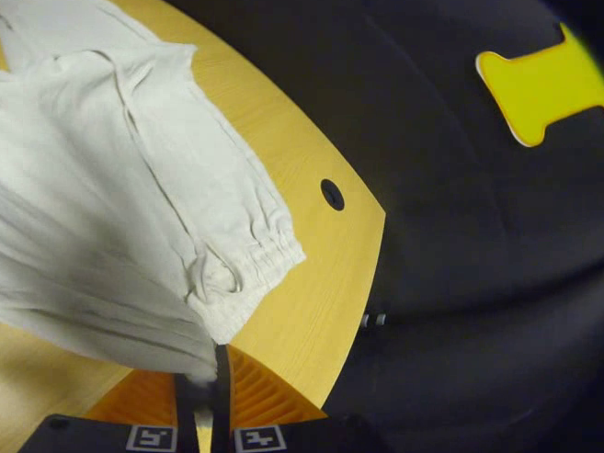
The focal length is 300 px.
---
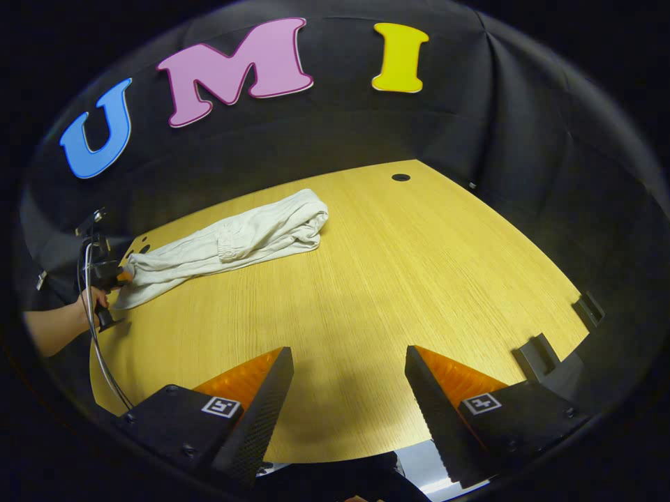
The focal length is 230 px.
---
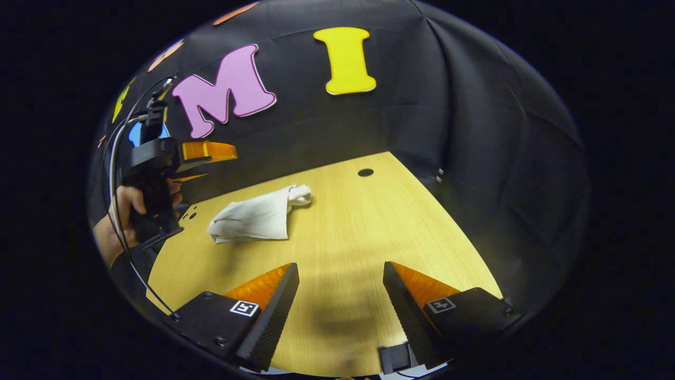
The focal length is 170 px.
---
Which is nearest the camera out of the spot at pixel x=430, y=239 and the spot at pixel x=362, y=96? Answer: the spot at pixel x=430, y=239
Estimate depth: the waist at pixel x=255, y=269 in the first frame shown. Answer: roughly 26.8 centimeters
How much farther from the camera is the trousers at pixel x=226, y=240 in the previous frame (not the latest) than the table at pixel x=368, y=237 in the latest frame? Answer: 9.9 centimeters
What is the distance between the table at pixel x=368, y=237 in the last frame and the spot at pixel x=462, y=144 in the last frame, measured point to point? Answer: roughly 54.3 centimeters
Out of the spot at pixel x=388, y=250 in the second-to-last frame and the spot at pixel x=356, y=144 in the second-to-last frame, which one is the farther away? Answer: the spot at pixel x=356, y=144 in the second-to-last frame
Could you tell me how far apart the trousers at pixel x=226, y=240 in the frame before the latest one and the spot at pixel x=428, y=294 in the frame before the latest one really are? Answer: roughly 40.0 centimeters
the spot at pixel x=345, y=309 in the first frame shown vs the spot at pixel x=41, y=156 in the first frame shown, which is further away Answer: the spot at pixel x=345, y=309 in the first frame shown
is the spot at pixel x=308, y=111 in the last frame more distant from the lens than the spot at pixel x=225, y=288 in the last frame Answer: yes
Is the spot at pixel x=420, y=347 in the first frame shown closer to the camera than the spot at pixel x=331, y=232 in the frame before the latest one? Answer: no
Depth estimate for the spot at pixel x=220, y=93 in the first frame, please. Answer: roughly 35.1 centimeters
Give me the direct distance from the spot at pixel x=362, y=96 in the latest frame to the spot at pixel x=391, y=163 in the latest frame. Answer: roughly 28.7 centimeters
